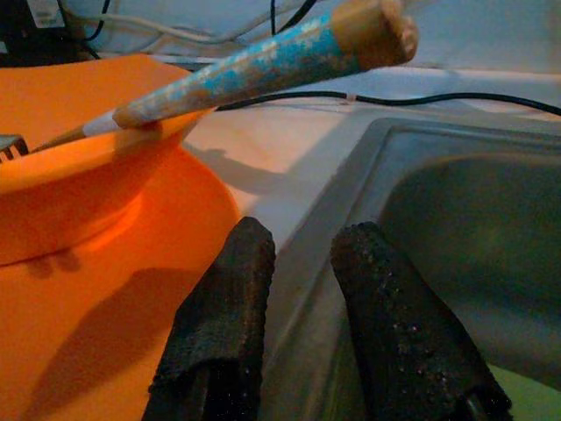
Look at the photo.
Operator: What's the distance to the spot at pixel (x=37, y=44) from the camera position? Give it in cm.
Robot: ~42.5 cm.
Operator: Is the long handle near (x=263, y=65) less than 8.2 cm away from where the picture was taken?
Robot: Yes.
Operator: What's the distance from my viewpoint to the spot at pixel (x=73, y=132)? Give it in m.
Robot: ~0.128 m.
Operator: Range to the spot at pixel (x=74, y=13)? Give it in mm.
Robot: ~466 mm.
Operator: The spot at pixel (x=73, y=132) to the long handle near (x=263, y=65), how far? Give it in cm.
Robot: ~9.7 cm.
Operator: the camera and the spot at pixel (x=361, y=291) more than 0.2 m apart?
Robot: No.
